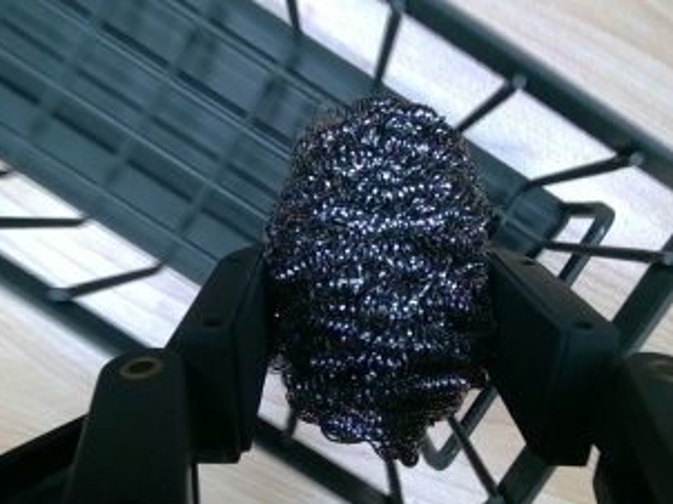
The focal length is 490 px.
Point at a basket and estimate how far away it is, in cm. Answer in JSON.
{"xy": [141, 103], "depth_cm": 16.3}
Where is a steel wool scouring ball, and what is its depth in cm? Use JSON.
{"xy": [377, 246], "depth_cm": 7.9}
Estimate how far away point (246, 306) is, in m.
0.077
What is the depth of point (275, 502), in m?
0.204
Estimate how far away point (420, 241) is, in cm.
7.9
